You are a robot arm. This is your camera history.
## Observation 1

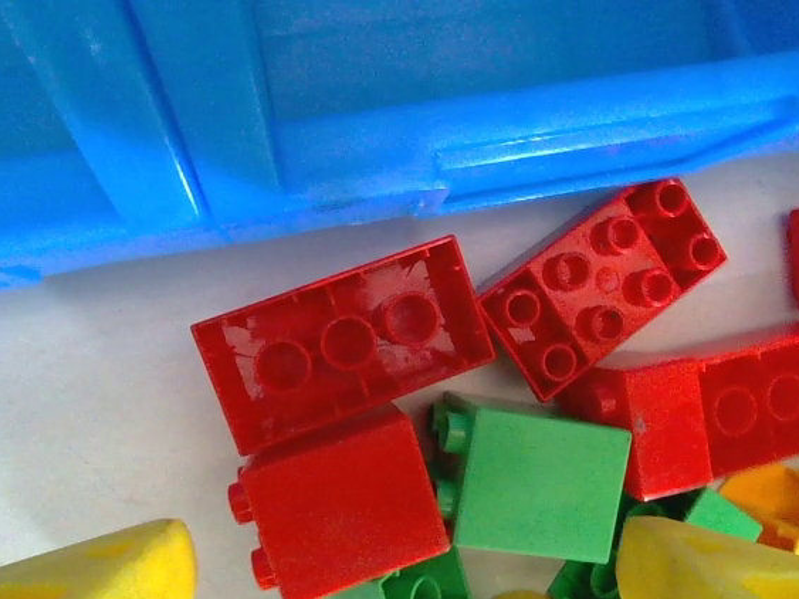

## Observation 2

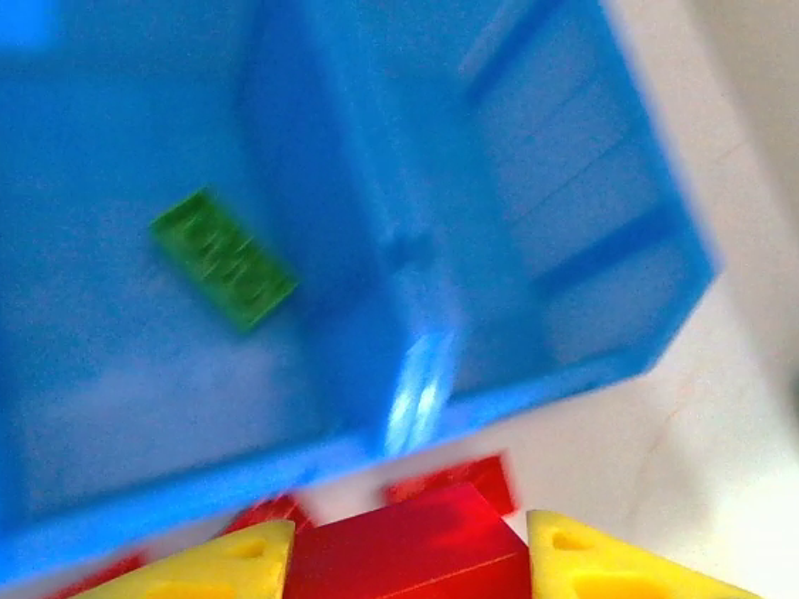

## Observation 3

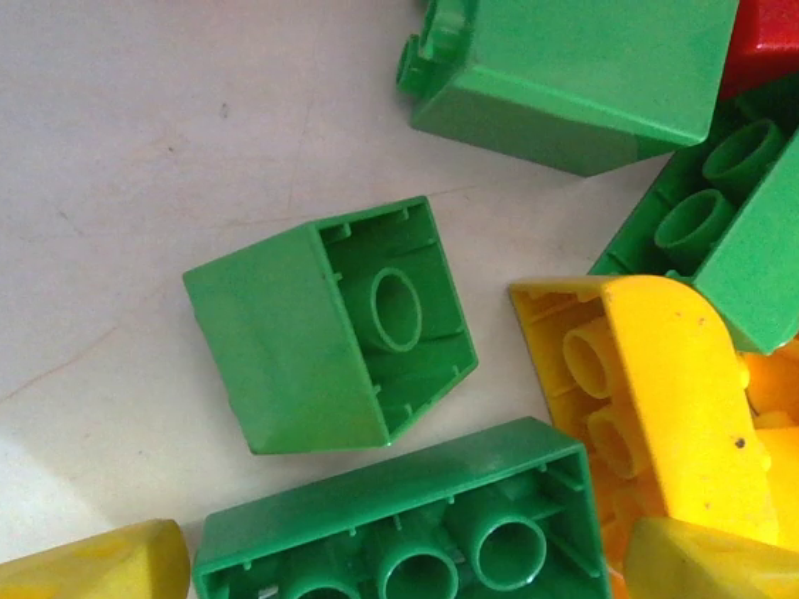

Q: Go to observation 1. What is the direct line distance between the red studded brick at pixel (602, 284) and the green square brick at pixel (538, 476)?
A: 5.1 cm
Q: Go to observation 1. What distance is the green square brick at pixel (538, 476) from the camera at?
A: 12.7 cm
